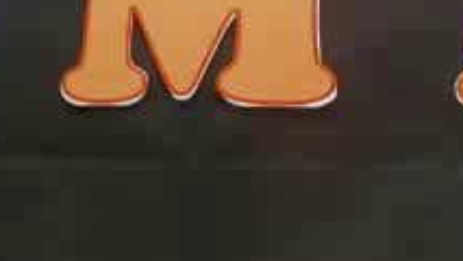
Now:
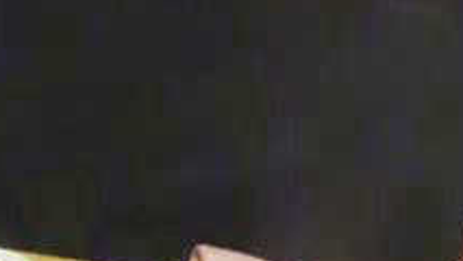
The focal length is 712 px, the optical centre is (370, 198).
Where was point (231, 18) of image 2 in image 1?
[280, 201]
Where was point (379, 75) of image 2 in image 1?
[399, 221]
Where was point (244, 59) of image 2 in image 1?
[298, 229]
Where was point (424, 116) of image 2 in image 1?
[443, 245]
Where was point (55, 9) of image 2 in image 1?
[153, 216]
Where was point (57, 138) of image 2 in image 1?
out of view
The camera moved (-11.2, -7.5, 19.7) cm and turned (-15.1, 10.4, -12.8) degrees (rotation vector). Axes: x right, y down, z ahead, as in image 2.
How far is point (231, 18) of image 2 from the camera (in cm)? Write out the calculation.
Match in image 1: (280, 201)
Lens distortion: too large to triangulate
Depth by eye ≈ 61.6 cm
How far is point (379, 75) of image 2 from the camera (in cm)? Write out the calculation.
Match in image 1: (399, 221)
Lens distortion: too large to triangulate
Depth by eye ≈ 66.4 cm
